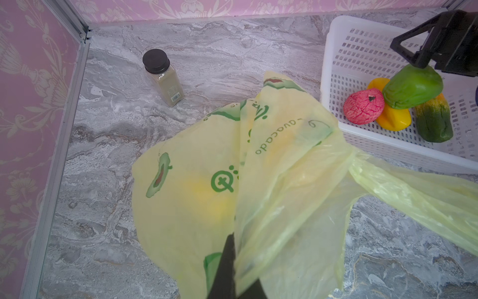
Seen from in front of a backlit sign showing this photo, does the small bottle at pixel <158, 66> appear to the right or left of the green pepper at pixel <415, 84>?
Answer: Left
Suppose a toy car drives from the green pepper at pixel <415, 84> straight to the photo's left side. Does it have to cross the middle of the photo?
Answer: Yes
Dragging the mouse pointer from the small bottle at pixel <158, 66> to the yellow pepper at pixel <394, 119> in this image, which way would it move, right or left?
Answer: Right
If the yellow pepper at pixel <394, 119> were slid straight up to the top edge of the photo, would it still be in the right half?
Answer: Yes
